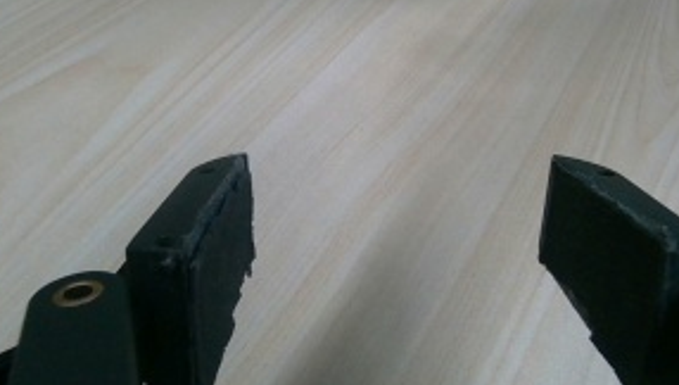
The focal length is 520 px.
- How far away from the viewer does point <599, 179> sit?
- 8.7 centimeters.
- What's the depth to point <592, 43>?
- 22.6 centimeters.
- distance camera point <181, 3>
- 20.7 centimeters.
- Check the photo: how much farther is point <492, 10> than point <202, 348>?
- 15.5 centimeters.
